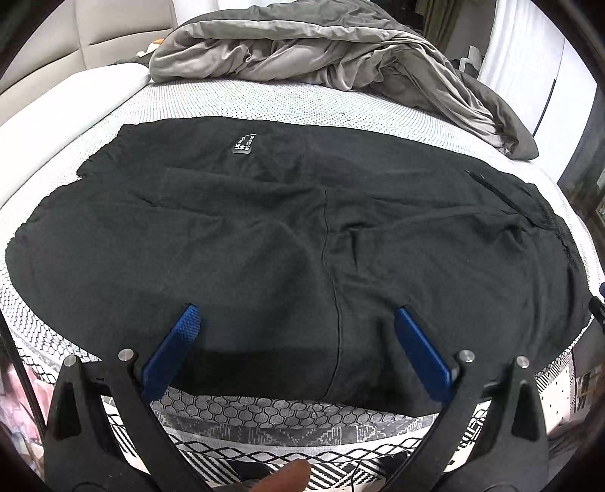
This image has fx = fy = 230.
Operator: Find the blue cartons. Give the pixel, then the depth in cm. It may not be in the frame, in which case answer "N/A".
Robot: N/A
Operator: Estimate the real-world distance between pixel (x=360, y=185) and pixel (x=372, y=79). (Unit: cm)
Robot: Roughly 59.4 cm.
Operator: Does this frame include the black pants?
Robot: Yep.
